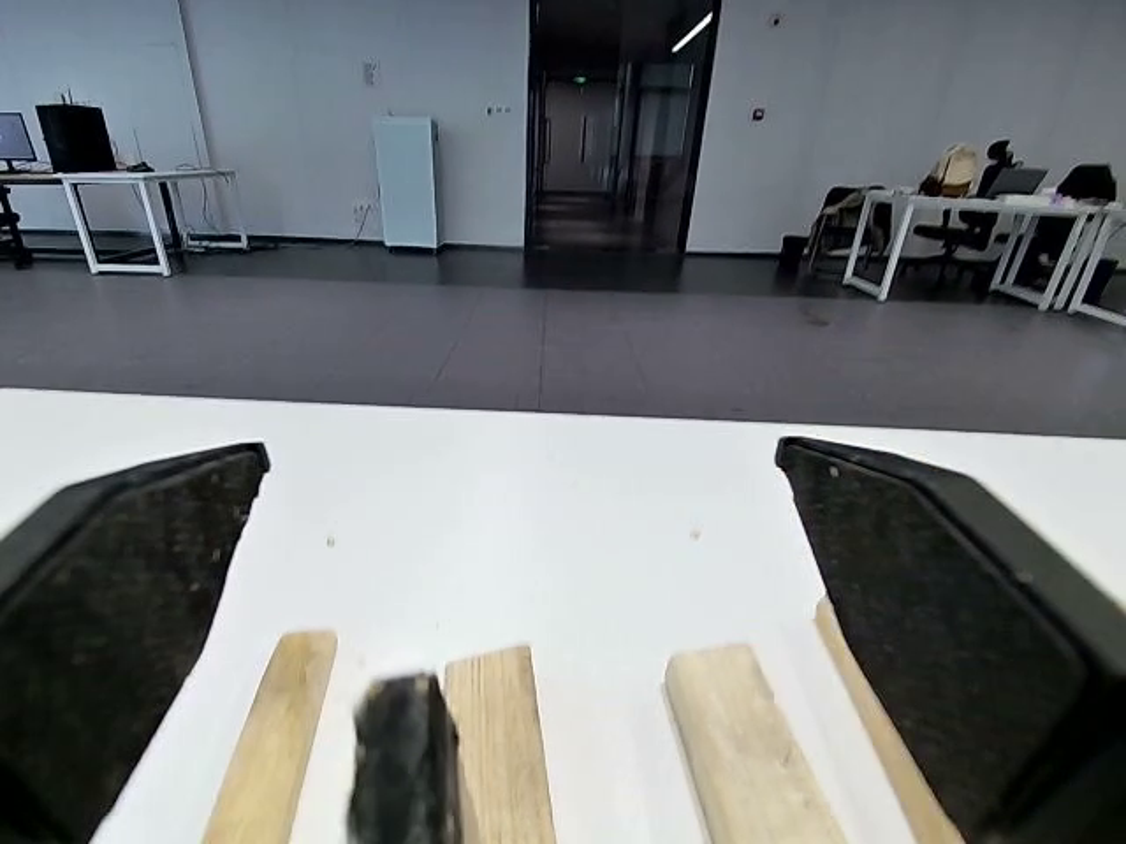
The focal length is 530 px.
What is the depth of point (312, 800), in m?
0.189
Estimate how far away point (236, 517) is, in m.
0.090
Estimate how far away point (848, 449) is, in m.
0.082
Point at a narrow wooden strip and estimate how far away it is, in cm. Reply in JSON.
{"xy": [760, 795], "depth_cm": 18.4}
